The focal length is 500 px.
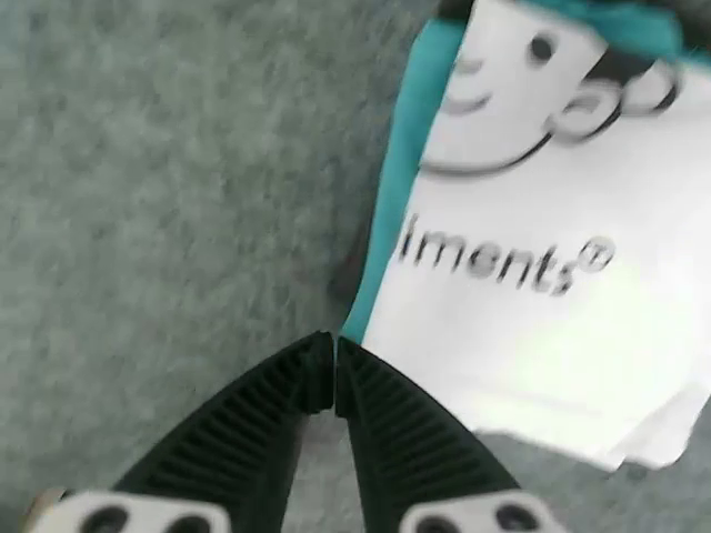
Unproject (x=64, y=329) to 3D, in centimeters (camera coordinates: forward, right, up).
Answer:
(24.0, -14.4, -3.0)

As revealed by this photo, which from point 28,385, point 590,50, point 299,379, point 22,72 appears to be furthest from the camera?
point 28,385

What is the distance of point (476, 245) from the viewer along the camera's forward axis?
0.197 meters

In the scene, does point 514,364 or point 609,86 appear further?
point 514,364

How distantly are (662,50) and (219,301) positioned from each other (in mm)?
211

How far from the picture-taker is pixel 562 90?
18.2 centimetres

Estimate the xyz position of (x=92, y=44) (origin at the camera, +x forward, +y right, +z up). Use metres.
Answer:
(0.205, -0.112, 0.091)

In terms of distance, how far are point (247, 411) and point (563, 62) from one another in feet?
0.525

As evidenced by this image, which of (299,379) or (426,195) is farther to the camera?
(426,195)

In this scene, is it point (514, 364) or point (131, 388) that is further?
point (131, 388)

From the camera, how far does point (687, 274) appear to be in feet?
0.666

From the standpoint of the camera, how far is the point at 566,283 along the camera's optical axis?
202 millimetres

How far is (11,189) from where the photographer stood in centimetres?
21.9

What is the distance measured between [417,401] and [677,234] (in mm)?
151

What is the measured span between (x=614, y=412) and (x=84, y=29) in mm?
274

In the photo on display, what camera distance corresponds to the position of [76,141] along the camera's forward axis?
0.706ft

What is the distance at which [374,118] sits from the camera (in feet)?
0.723

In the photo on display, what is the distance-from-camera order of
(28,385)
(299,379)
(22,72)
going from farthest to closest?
(28,385) > (22,72) > (299,379)

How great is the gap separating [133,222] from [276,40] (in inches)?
4.01

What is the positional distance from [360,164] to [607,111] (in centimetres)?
10.0

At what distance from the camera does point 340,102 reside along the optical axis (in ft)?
0.714

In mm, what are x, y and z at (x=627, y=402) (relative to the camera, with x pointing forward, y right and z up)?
(218, 113, -59)

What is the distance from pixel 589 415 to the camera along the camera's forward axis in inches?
8.65
